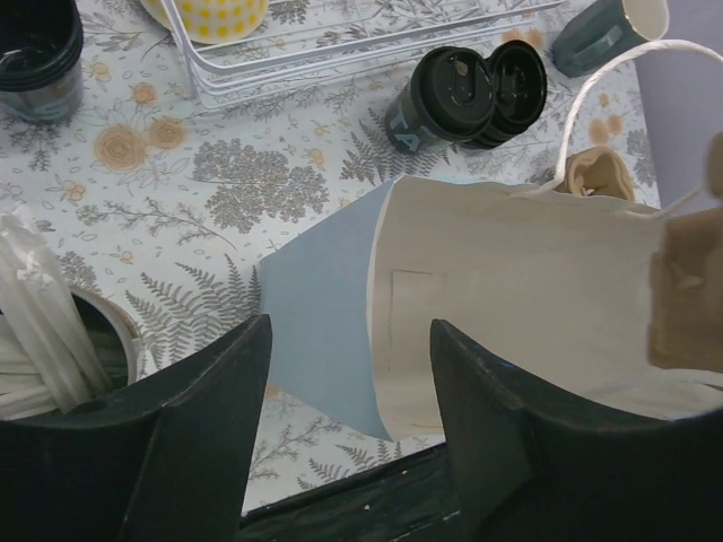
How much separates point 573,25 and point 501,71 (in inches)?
7.39

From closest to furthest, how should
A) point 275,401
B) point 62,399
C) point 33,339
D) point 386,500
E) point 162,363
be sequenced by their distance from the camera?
point 33,339 → point 62,399 → point 162,363 → point 275,401 → point 386,500

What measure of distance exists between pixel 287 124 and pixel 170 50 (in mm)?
123

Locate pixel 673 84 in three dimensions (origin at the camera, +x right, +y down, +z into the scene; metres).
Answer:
(0.491, -0.292, 0.669)

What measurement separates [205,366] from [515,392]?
65 millimetres

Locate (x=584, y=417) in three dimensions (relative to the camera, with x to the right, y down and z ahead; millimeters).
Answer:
(36, 22, 68)

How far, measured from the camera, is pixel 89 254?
0.363 meters

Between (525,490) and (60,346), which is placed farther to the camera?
(60,346)

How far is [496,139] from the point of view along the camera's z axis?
0.492m

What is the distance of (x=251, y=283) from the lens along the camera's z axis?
1.360 feet

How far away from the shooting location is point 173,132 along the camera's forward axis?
39.8cm

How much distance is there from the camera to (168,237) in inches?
15.32

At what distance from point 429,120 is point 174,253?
0.256m

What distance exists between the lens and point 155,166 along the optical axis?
0.389m

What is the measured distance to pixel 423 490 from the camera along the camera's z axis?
46.7cm

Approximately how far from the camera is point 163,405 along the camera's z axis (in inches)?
2.90

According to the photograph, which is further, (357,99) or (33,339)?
(357,99)
